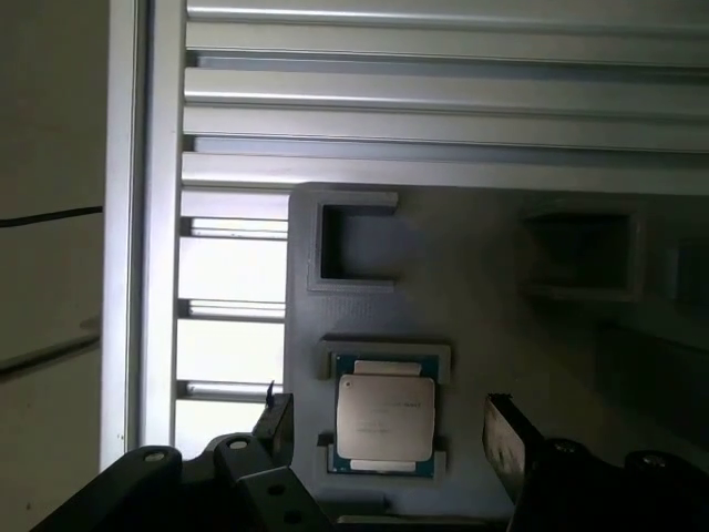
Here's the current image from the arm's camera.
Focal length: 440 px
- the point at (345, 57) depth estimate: 21cm
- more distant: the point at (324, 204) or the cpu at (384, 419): the cpu at (384, 419)
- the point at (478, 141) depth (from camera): 21cm
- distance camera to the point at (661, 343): 16cm
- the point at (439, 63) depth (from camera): 21cm
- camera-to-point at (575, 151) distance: 21cm
